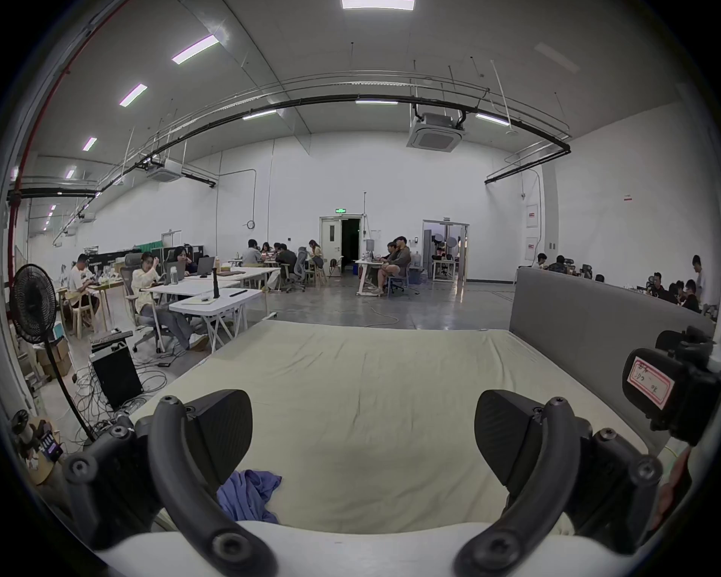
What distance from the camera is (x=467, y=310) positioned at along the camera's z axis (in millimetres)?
3734

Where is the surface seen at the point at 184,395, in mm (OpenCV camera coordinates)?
(-742, 449, 632)

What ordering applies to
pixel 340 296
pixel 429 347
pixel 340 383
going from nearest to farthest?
1. pixel 340 383
2. pixel 429 347
3. pixel 340 296

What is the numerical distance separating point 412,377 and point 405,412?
0.236 metres

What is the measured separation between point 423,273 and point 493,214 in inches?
143.21

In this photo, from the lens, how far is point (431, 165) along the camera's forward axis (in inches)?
255.64

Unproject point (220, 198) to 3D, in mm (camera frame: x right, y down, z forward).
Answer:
(-5596, -3591, 6939)

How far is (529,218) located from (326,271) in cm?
775.8

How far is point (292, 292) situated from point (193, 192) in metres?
7.206

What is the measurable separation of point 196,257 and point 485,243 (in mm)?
11112

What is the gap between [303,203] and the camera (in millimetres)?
6937

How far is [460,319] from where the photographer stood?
3252 mm

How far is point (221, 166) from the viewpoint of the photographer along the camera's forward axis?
669.3cm

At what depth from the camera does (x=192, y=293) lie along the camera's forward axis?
133.5 cm

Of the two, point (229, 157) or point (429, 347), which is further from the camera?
point (229, 157)

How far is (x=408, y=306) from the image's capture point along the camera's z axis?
13.193ft

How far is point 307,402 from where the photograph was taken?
0.735 metres

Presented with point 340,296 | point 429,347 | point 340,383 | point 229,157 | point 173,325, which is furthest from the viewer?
point 229,157

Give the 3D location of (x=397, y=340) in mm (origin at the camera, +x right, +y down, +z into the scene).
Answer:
(238, 332, 1332)

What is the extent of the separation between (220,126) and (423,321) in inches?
324.45

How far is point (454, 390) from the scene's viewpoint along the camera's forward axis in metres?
0.797

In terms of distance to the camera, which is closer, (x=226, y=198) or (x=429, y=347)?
(x=429, y=347)

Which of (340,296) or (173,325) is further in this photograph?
(340,296)
